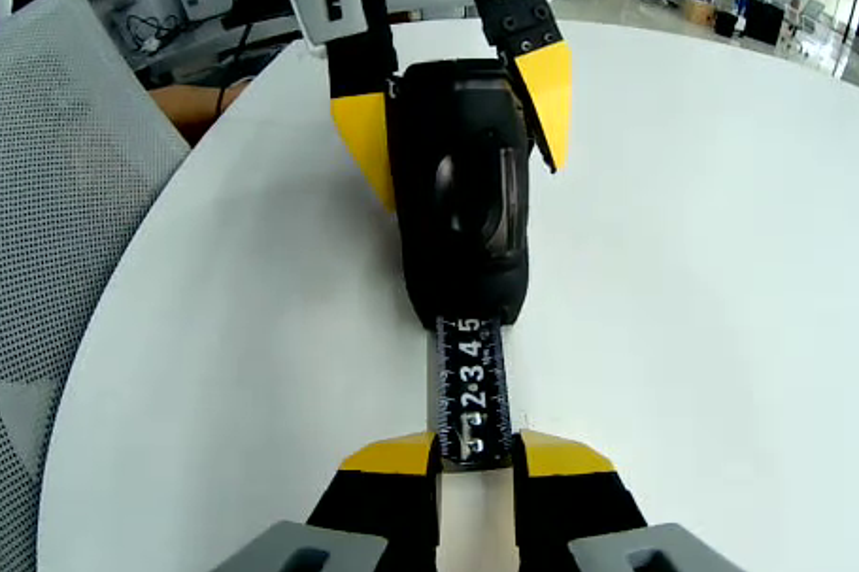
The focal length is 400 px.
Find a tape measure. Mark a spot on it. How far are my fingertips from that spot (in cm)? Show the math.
Where the fingertips would meet: at (477, 429), depth ≈ 12.5 cm
Tape measure: at (474, 401), depth ≈ 12.2 cm
Forward = object depth - fingertip depth = 12.2 - 12.5 = -0.3 cm
Right of the fingertips ≈ -0.1 cm
Down from the fingertips ≈ -1.2 cm
Straight-line distance = √(forward² + right² + down²) = √((-0.3)² + (-0.1)² + (-1.2)²) = 1.2 cm
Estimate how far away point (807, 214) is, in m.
0.20
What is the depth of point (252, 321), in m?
0.16
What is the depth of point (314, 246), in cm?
19.0
